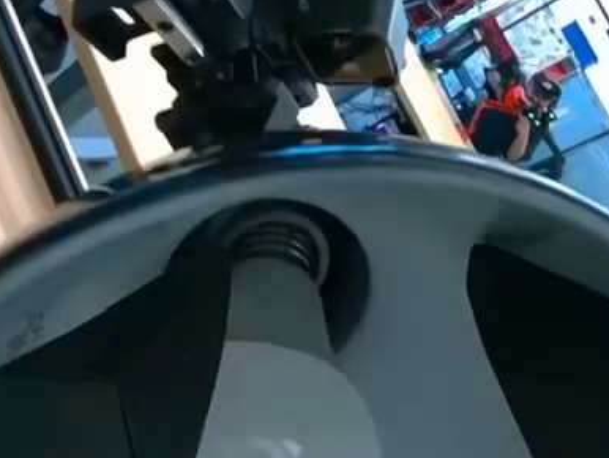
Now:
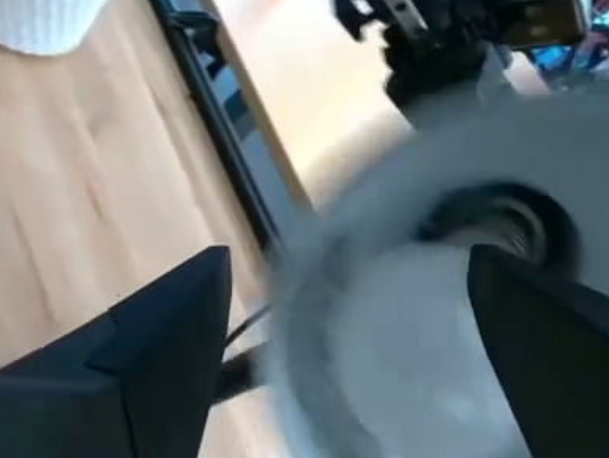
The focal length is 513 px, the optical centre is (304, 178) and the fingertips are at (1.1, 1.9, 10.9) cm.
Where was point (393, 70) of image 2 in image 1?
[177, 94]
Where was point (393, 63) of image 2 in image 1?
[175, 86]
